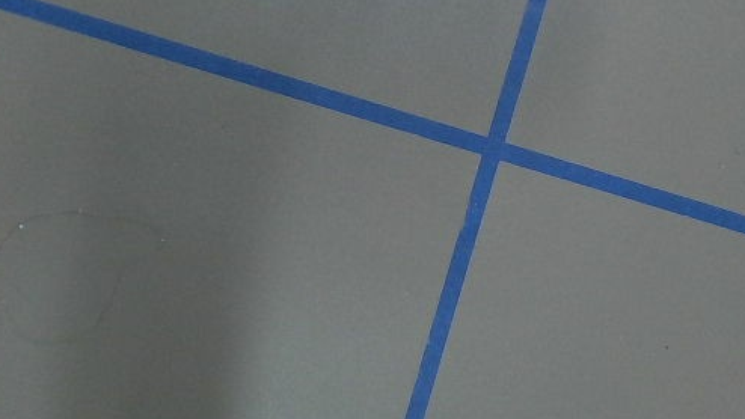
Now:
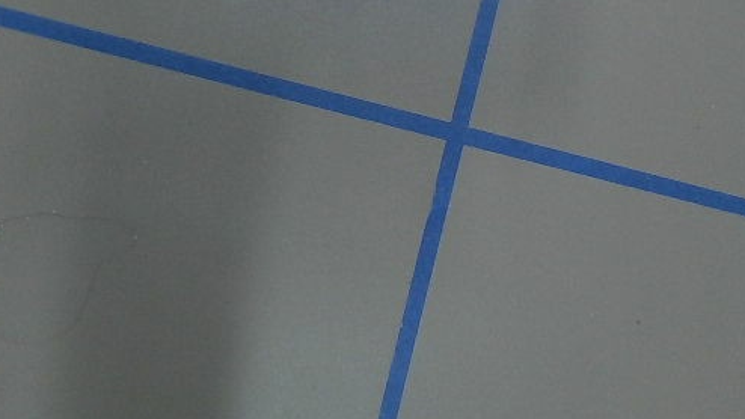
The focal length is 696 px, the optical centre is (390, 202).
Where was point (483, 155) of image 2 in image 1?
[519, 172]
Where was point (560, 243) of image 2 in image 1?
[591, 264]
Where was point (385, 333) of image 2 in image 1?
[411, 348]
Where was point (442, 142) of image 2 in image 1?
[478, 157]
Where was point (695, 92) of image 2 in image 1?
[735, 117]
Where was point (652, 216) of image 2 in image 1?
[685, 240]
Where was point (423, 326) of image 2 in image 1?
[449, 342]
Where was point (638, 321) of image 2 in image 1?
[666, 347]
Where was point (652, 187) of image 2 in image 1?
[687, 211]
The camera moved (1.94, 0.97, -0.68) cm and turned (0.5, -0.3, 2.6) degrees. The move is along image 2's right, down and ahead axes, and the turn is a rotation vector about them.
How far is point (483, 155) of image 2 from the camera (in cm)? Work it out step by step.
Same point in image 1: (519, 172)
Lens distortion: small
Without the rotation = (519, 172) rotated by (-0.5, 0.3, -2.6) degrees = (521, 172)
Disparity in x = 521 − 483 = 38 px
Pixels from centre = 521 − 390 = 131 px
Depth = (focal length × move right − pixels from centre × move ahead) / disparity = (696 × 1.94 − 131 × (-0.68)) / 38 = (1350.24 − (-89.08)) / 38 = 1439.32 / 38 = 37.9 cm
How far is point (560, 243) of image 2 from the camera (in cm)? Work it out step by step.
Same point in image 1: (591, 264)
Lens distortion: small
Without the rotation = (591, 264) rotated by (-0.5, 0.3, -2.6) degrees = (598, 261)
Disparity in x = 598 − 560 = 38 px
Pixels from centre = 598 − 390 = 208 px
Depth = (focal length × move right − pixels from centre × move ahead) / disparity = (696 × 1.94 − 208 × (-0.68)) / 38 = (1350.24 − (-141.44)) / 38 = 1491.68 / 38 = 39.3 cm
